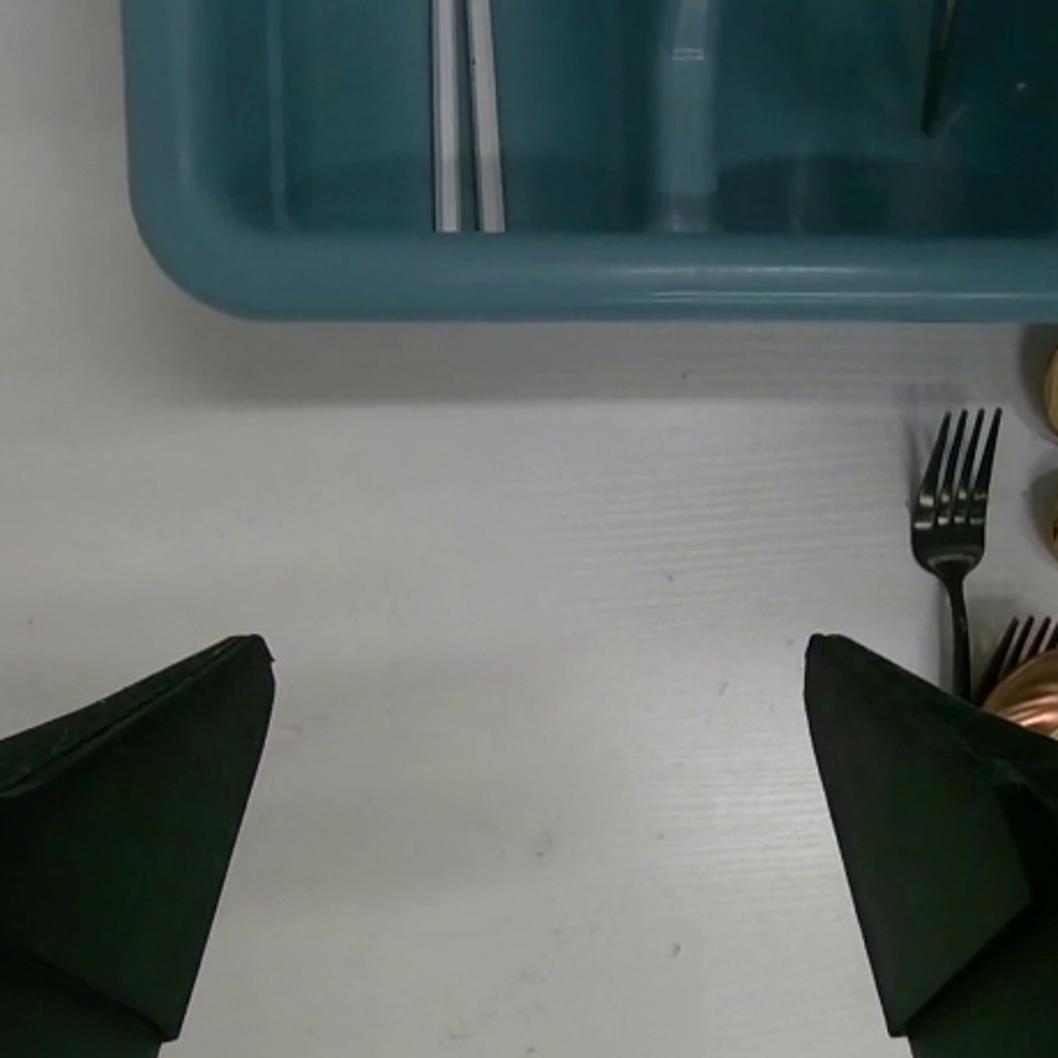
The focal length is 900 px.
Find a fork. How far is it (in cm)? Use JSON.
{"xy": [953, 499], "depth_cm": 31.7}
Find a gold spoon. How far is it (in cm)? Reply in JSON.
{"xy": [1045, 694], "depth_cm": 31.1}
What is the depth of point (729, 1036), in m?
0.337
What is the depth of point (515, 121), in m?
0.285
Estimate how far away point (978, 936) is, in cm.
8.9
